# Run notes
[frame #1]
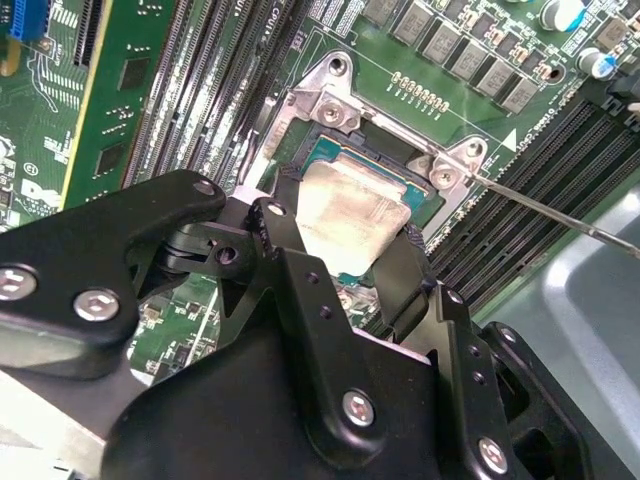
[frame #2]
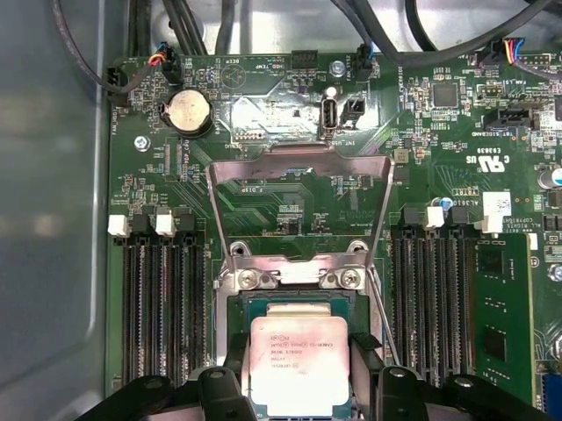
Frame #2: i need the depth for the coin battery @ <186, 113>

The range from the camera to the coin battery @ <186, 113> is 6.4 inches.

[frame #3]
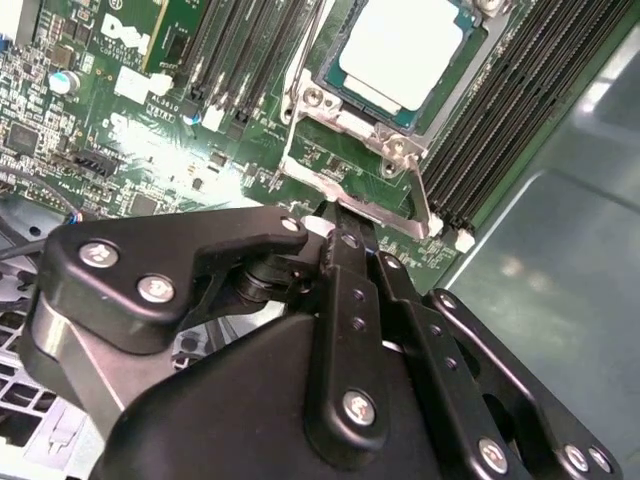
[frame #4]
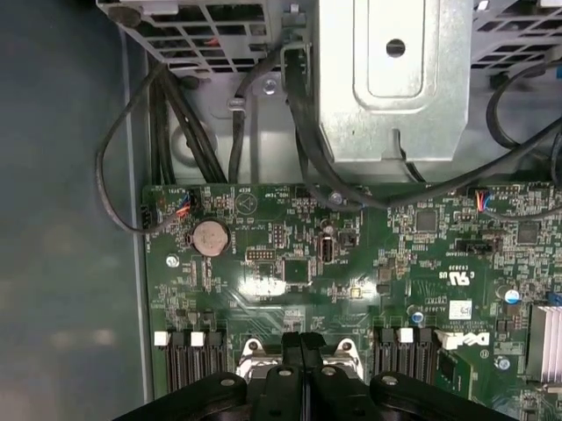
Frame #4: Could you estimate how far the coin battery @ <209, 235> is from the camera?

The range from the camera to the coin battery @ <209, 235> is 7.7 inches.

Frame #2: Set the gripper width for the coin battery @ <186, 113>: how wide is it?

The width of the coin battery @ <186, 113> is 0.9 inches.

